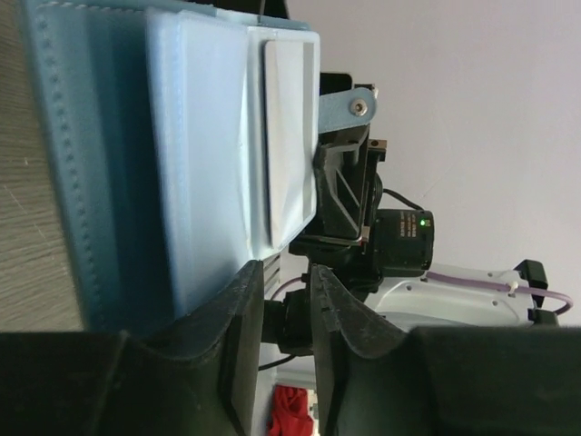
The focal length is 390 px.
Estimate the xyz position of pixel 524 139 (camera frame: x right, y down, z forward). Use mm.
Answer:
(444, -149, 740)

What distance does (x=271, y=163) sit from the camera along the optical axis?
162 millimetres

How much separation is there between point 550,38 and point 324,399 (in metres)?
0.86

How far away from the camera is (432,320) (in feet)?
1.37

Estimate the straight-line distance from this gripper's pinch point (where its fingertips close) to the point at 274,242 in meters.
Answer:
0.02

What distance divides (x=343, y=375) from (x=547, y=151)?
833mm

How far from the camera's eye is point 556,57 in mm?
713

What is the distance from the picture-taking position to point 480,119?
75.1cm

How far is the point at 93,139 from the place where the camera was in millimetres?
77

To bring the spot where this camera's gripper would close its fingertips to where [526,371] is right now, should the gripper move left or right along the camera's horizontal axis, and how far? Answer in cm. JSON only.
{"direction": "right", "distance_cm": 2.1}

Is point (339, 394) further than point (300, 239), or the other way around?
point (300, 239)

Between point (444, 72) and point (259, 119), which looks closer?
point (259, 119)

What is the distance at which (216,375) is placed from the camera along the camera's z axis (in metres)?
0.07

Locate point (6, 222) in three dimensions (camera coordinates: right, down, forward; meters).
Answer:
(-0.146, 0.003, 0.200)

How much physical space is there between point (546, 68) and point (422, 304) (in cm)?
58.7

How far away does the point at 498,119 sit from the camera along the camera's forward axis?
744 millimetres

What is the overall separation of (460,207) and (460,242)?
0.07 metres

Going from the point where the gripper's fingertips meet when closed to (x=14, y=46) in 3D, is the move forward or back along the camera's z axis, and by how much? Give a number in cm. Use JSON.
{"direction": "forward", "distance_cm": 4.9}

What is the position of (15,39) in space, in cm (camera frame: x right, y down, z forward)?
(-14.0, -9.1, 19.9)

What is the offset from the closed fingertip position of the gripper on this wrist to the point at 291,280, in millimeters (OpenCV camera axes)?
(5, 113, 681)

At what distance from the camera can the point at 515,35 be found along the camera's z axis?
722mm

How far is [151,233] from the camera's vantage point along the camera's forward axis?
0.09 meters

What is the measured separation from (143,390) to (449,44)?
84.8 cm

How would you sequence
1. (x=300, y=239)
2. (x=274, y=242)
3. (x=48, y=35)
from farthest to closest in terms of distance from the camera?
(x=300, y=239) > (x=274, y=242) > (x=48, y=35)

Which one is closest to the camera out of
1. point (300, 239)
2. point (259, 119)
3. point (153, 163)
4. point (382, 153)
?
point (153, 163)

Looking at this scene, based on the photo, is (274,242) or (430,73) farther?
(430,73)

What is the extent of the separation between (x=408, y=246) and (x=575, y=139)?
1.964 feet
